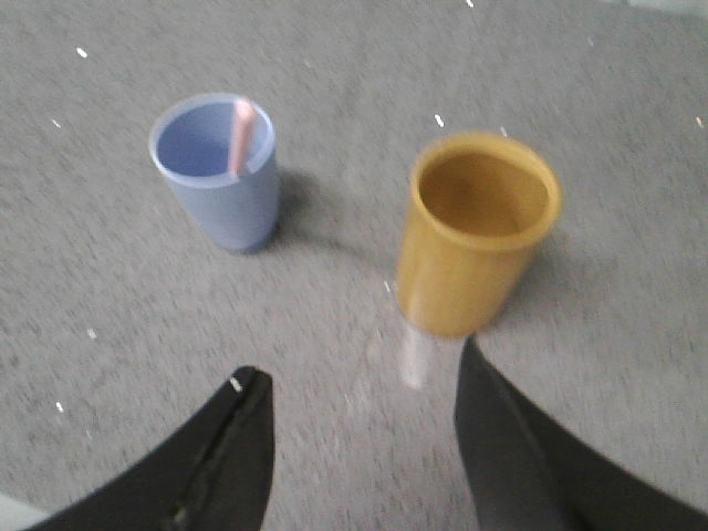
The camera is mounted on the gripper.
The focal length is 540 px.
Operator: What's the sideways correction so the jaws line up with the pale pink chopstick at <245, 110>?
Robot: left 3 in
